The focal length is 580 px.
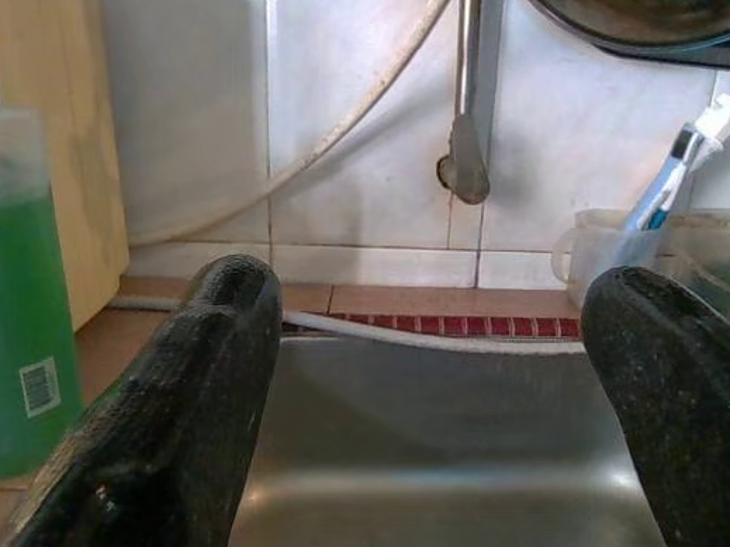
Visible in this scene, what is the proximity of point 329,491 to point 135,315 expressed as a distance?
210mm

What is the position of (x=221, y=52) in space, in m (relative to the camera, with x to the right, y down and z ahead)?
(-0.115, -0.178, 0.454)

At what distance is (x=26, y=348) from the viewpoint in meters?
0.265

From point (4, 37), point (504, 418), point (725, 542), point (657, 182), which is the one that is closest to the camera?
point (725, 542)

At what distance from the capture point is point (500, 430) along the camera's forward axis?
0.477 m

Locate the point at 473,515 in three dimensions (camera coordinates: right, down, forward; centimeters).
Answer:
(8.9, 19.8, 46.6)

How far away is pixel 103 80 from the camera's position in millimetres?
417

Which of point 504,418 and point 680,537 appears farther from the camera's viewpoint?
point 504,418

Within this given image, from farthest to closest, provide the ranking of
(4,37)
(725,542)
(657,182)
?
1. (657,182)
2. (4,37)
3. (725,542)

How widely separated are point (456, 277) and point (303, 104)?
0.204 m

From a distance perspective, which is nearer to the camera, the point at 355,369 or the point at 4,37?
the point at 4,37

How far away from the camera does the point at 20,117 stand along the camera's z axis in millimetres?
252

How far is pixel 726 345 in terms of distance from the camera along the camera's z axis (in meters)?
0.070

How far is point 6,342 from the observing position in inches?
10.18

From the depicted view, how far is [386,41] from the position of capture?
448 millimetres

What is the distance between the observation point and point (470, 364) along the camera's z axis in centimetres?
45.0

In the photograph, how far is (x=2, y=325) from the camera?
10.07 inches

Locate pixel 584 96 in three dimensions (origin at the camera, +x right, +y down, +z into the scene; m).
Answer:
(0.185, -0.150, 0.461)

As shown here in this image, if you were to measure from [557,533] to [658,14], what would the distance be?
401 millimetres

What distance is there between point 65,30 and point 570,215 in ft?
1.343

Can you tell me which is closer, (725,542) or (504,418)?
(725,542)

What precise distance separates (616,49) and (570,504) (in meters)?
0.376

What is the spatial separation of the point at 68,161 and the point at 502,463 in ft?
1.321
